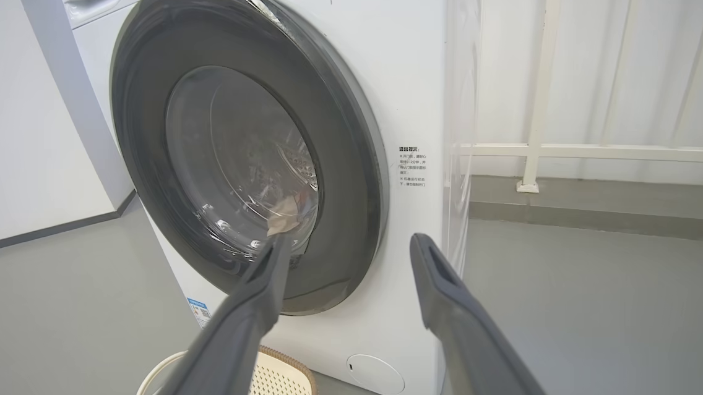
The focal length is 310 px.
Operator: For this image, determine the depth of the spot at x=255, y=196. [inches]
Robot: I'd say 21 inches.
Operator: Of the spot at x=15, y=147 and the spot at x=62, y=390, which one is farther from the camera?
Robot: The spot at x=15, y=147 is further.
Operator: Along the camera's viewing axis, how much farther is the spot at x=154, y=72 than the spot at x=424, y=129 (inches)?
Robot: 4 inches behind.
Operator: How far does the spot at x=27, y=210 lie from the point of view of this shot (inches)?
Robot: The depth is 49 inches.
